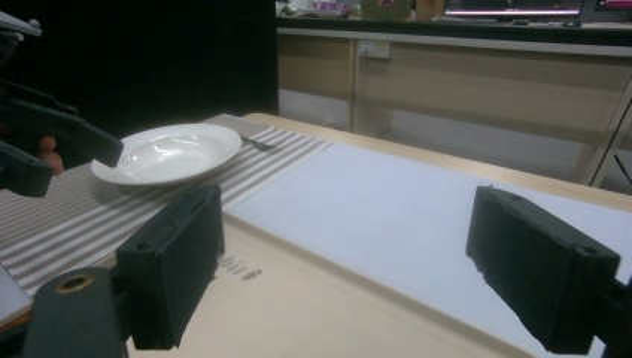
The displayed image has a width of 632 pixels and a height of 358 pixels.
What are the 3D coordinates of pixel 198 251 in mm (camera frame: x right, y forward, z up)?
(-29, 81, -18)

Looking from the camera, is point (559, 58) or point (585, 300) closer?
point (585, 300)

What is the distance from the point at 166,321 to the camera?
0.07 meters

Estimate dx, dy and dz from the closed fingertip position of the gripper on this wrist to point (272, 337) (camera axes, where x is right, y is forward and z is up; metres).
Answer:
(-0.043, 0.139, -0.117)

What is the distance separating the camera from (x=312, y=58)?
146.5cm

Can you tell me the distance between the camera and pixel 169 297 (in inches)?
2.64

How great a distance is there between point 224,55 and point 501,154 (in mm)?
1076

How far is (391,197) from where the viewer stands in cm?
43.1

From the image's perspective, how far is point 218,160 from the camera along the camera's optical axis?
1.569 ft

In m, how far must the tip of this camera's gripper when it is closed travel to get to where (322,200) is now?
0.31

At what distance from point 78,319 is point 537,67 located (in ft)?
4.46

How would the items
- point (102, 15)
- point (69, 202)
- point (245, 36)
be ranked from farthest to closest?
point (245, 36), point (102, 15), point (69, 202)

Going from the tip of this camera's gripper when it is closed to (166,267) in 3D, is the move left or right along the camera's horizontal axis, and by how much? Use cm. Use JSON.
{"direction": "left", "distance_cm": 3.9}

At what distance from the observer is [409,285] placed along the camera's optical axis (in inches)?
11.75

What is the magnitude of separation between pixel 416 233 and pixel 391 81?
110.2 cm

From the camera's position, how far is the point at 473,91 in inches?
47.67

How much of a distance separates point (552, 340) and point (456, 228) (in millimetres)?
322

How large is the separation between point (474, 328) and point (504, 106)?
1.16 m

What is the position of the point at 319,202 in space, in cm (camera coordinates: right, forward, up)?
(0.6, 42.3, -3.1)

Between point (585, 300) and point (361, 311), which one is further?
point (361, 311)

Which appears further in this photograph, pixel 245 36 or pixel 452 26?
pixel 452 26

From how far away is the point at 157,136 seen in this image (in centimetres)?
53.3

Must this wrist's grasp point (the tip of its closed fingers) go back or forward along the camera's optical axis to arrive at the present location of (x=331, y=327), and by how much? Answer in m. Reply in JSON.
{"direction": "forward", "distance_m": 0.146}

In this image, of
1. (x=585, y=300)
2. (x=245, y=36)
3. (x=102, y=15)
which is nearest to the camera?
(x=585, y=300)

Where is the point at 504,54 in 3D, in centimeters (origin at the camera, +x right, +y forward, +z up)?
(65.4, 111.3, 43.0)

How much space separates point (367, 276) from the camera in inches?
11.61

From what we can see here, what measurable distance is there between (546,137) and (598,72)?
245mm
